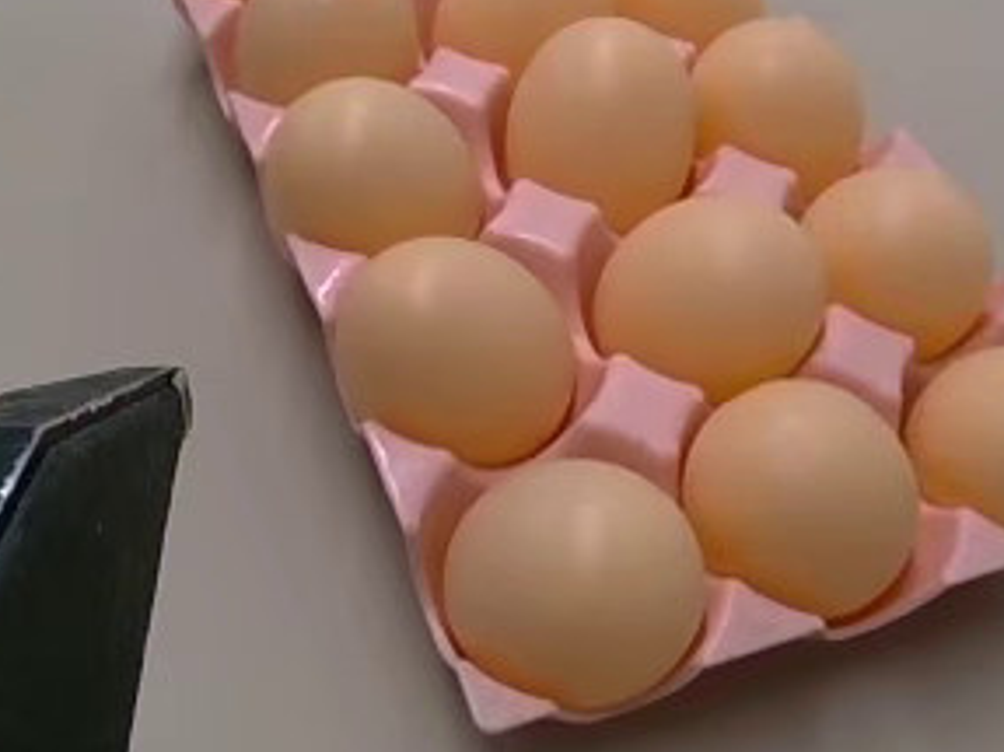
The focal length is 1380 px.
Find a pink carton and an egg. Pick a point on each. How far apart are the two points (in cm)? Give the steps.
Pink carton: at (631, 417), depth ≈ 24.0 cm
Egg: at (571, 571), depth ≈ 20.8 cm
Gap across the image ≈ 2.4 cm
Depth gap = 24.0 - 20.8 = 3.2 cm
Total distance = √(gap across the image² + depth gap²) = √(2.4² + 3.2²) = 4.0 cm
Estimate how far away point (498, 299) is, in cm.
23.9
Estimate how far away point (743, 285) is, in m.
0.248
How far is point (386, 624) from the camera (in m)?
0.243
